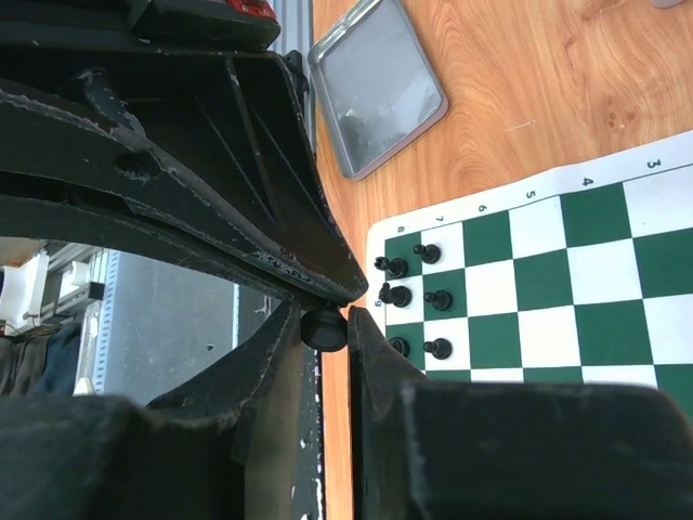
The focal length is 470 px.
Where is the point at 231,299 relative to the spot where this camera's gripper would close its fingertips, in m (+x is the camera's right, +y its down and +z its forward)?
(-0.126, 0.028, 0.384)

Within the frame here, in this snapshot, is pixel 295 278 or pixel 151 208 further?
pixel 295 278

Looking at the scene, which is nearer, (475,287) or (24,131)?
(24,131)

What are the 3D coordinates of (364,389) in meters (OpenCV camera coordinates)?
(0.003, 0.022, 0.081)

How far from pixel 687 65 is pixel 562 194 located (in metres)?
0.101

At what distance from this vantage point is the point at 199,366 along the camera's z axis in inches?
21.55

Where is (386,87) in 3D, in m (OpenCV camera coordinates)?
(0.038, -0.166, 0.446)

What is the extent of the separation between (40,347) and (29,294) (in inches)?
5.68

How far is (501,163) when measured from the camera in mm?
348

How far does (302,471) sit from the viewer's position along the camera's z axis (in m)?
0.411

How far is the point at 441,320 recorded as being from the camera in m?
0.351

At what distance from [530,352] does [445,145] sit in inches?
7.11

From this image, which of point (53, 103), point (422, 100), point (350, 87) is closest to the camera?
point (53, 103)

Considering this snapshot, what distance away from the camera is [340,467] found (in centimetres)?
38.5

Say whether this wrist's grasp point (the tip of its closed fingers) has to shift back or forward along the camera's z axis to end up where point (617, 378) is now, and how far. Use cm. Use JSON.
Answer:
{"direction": "forward", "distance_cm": 11.7}

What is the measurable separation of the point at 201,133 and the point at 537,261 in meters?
0.253

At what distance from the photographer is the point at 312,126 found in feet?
1.679

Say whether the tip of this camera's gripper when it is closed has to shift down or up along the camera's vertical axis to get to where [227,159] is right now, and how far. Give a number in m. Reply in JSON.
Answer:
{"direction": "up", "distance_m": 0.045}

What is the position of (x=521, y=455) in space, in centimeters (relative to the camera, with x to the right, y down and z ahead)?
(1.2, 1.3, 3.1)

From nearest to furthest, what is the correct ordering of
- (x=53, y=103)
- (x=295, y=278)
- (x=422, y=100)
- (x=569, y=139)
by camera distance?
(x=53, y=103), (x=295, y=278), (x=569, y=139), (x=422, y=100)

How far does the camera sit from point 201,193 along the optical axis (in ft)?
0.350

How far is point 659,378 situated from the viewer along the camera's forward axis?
0.253m

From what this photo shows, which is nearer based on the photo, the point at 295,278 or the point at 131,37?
the point at 131,37

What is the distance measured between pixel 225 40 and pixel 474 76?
30.9 cm

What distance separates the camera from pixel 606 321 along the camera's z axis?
0.276m

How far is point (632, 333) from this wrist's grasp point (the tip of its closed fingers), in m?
0.209

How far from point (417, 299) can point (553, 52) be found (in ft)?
0.688
